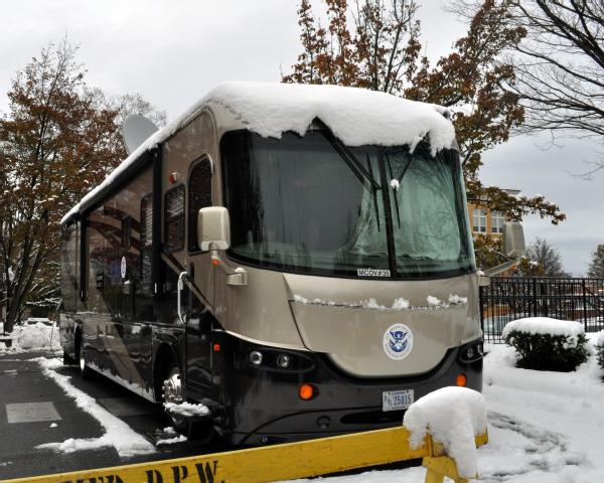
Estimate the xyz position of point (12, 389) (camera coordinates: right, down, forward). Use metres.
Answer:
(-5.07, 2.60, 11.88)

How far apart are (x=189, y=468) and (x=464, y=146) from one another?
12.3m

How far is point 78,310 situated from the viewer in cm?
1302

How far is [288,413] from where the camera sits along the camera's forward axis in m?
5.29

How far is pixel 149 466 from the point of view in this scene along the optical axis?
3.06 meters

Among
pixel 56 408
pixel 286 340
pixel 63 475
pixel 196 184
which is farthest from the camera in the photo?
pixel 56 408

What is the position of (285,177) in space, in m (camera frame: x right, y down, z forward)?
(-0.14, -0.53, 5.66)

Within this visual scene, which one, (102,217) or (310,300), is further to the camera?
(102,217)

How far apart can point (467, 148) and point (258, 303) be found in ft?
33.2

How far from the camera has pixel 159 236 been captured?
23.9 ft

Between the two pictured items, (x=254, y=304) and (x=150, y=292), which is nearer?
(x=254, y=304)

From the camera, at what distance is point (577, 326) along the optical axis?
9711mm

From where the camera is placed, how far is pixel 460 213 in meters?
6.38

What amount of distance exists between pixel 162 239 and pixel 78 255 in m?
6.54

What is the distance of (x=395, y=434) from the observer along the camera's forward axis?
137 inches

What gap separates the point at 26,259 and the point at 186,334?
1906 centimetres

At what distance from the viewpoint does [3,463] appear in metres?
6.53

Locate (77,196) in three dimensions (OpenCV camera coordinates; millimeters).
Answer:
(-7805, -1554, 23500)

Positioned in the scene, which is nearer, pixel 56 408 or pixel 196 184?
pixel 196 184

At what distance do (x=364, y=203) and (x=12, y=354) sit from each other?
59.9 ft

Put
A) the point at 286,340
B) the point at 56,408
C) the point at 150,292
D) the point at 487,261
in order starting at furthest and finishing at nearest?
the point at 487,261 > the point at 56,408 > the point at 150,292 > the point at 286,340

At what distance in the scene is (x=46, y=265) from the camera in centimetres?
2900

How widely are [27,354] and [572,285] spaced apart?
52.0ft
